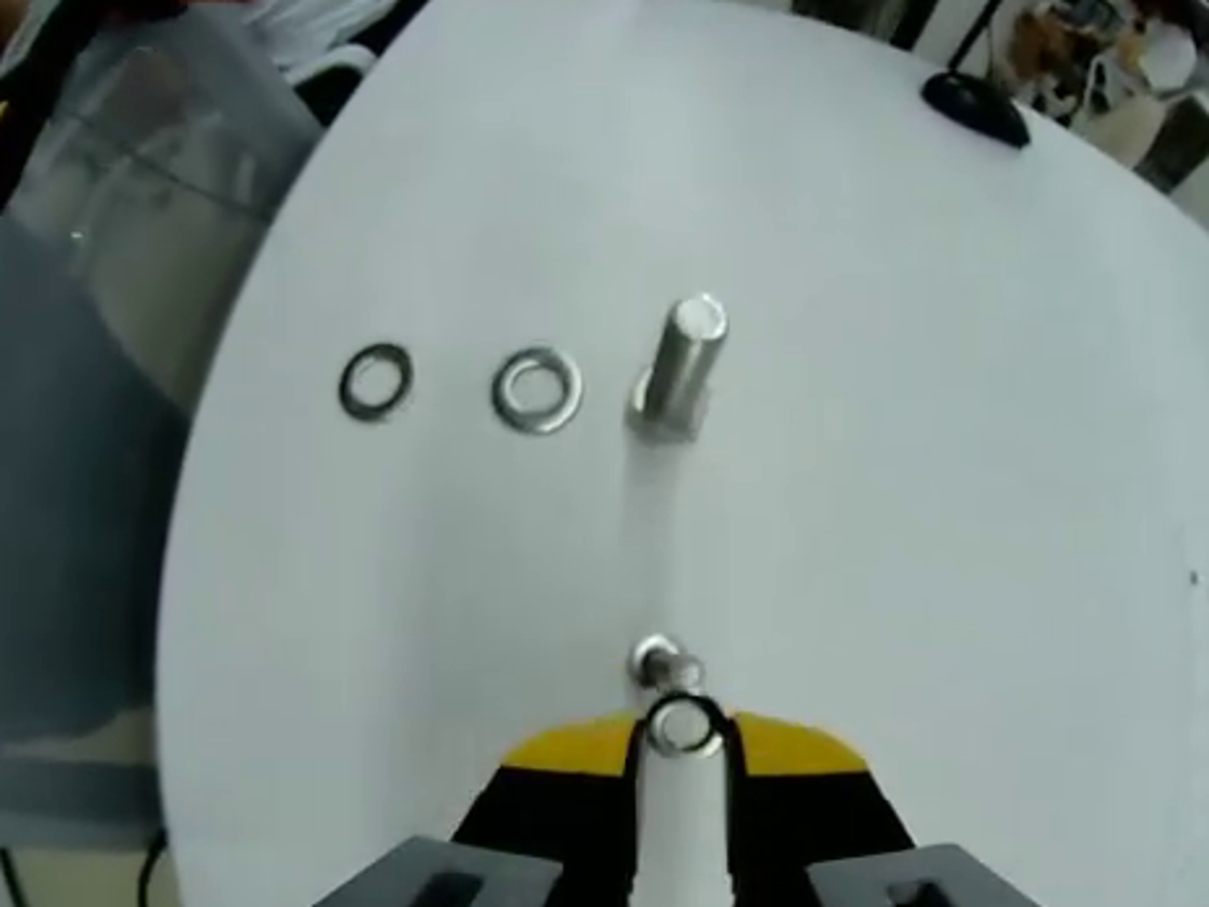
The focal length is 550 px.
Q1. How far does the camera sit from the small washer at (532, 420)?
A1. 20.5 cm.

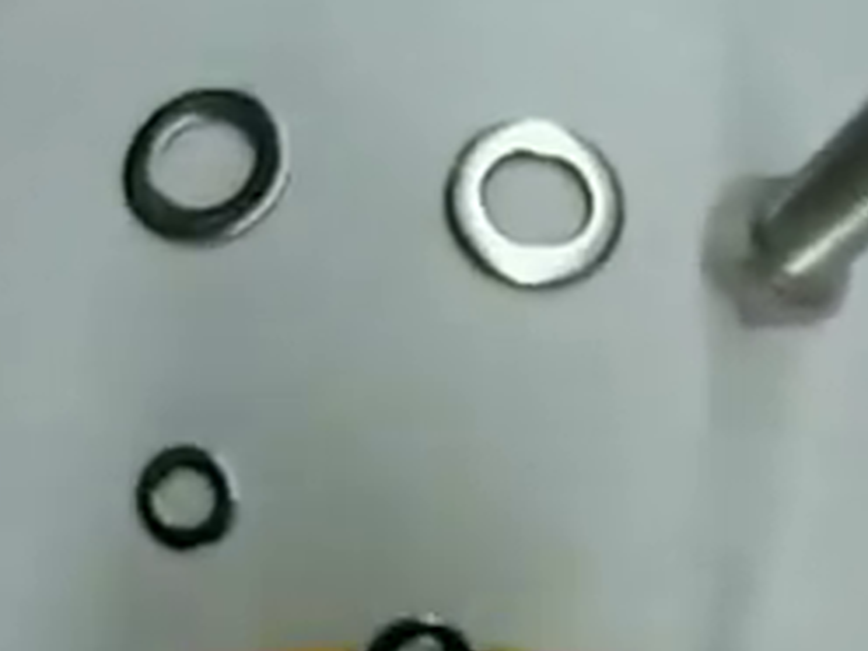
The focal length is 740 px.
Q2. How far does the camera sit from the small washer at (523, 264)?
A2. 13.7 cm.

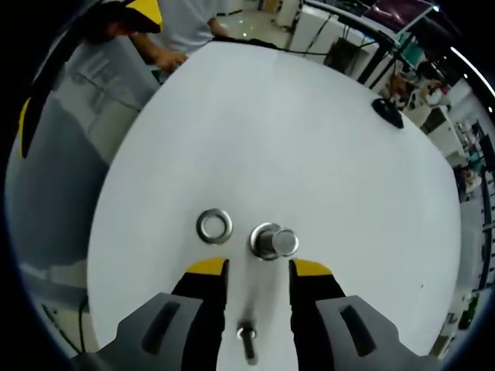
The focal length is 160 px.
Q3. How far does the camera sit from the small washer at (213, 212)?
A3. 15.5 cm.

